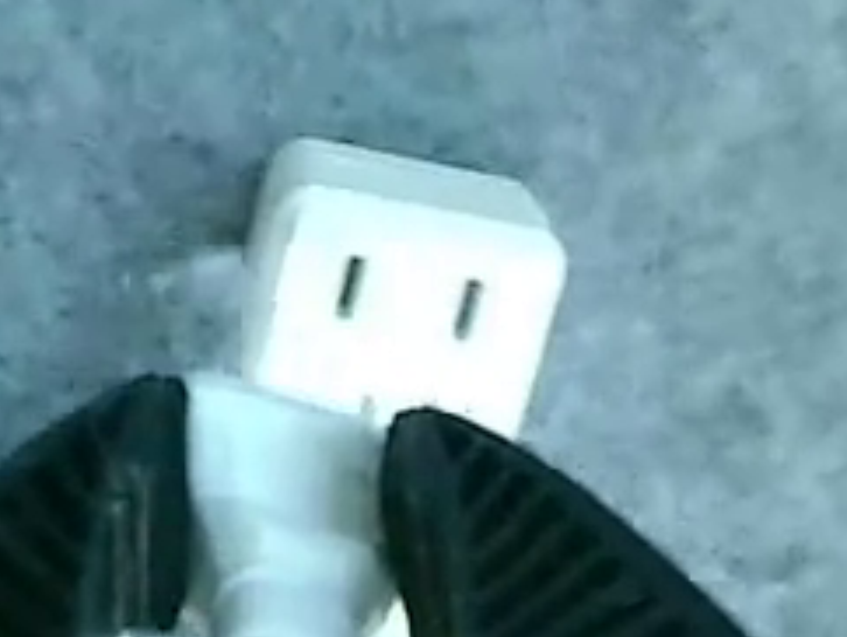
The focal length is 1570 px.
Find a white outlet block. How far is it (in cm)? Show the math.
Position in the image: (407, 292)
Opposite edges: (247, 255), (551, 322)
Span in pixels = √((551 - 247)² + (322 - 255)²) = 311 px
Actual span ≈ 3.1 cm
Depth = focal length · actual span / span in pixels = 1570 · 3.1 / 311 = 15.6 cm
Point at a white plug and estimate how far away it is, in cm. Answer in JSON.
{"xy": [274, 565], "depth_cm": 11.6}
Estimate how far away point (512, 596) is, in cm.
10.2
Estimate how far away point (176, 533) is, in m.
0.119
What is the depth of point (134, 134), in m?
0.166
